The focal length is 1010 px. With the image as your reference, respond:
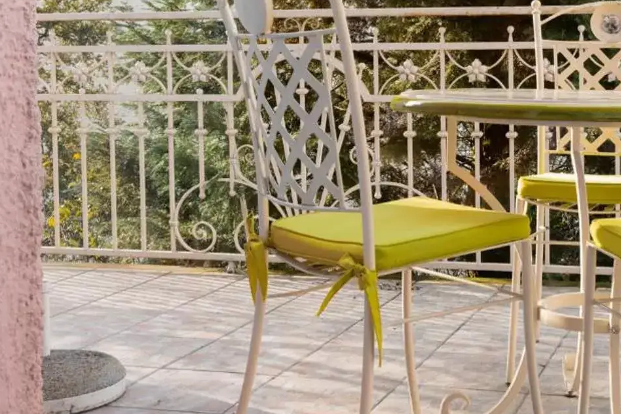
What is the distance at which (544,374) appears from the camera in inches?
118

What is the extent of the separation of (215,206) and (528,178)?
4.21 metres

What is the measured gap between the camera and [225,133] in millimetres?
6921

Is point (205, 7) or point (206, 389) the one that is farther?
point (205, 7)

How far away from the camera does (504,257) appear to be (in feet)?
16.0

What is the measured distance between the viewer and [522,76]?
5.48 m

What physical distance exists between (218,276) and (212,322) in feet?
2.82

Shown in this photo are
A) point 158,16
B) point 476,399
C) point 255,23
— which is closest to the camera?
point 255,23

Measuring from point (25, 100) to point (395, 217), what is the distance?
32.3 inches

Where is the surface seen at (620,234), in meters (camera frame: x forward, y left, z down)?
(2.02, -0.63, 0.06)

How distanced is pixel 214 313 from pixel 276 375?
2.85 feet

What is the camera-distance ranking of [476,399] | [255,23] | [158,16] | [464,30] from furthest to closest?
[464,30] → [158,16] → [476,399] → [255,23]

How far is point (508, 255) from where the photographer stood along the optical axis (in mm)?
4837

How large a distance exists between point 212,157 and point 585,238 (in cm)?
486

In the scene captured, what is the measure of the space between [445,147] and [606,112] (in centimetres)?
88

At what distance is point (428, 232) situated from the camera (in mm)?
2121

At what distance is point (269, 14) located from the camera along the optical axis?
220 cm

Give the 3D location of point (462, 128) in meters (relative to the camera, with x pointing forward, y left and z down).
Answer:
(5.98, -0.91, -0.47)

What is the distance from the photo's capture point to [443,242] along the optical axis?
2099mm

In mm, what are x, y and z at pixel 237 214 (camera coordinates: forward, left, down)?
(6751, 458, 40)

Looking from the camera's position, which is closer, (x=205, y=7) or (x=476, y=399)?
(x=476, y=399)

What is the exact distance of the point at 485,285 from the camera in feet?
9.37
